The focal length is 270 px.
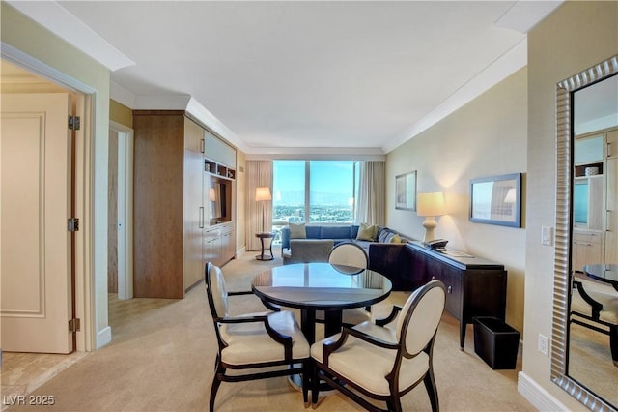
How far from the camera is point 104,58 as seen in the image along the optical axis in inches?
96.2

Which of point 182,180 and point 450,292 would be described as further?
point 182,180

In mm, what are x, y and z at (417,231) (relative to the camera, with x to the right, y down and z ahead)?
(1880, 443, 4723)

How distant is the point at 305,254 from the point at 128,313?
2507mm

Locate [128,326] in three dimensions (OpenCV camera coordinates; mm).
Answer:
(-1903, 1270, 2883)

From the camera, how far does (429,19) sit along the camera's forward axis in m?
1.96

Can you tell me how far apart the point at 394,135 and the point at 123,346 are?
17.8 feet

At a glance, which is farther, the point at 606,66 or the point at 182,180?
the point at 182,180

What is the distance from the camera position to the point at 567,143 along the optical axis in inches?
61.7

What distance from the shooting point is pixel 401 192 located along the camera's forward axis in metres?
5.66

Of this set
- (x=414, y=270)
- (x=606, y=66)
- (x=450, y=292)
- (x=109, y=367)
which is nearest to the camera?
(x=606, y=66)

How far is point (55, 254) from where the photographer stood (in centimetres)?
229

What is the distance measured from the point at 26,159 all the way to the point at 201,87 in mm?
1771

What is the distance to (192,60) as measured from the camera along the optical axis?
2.60 metres

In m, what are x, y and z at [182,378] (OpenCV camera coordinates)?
(-0.94, 1.28, 2.03)

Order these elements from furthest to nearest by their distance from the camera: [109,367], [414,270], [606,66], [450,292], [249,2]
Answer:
[414,270] → [450,292] → [109,367] → [249,2] → [606,66]

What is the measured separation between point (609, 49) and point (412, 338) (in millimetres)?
1740

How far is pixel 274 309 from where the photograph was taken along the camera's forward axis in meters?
2.19

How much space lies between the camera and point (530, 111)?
73.1 inches

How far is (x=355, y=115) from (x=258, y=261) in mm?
3688

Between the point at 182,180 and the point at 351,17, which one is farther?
the point at 182,180

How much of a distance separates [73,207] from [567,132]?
3611mm

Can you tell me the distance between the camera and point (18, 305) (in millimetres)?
2305
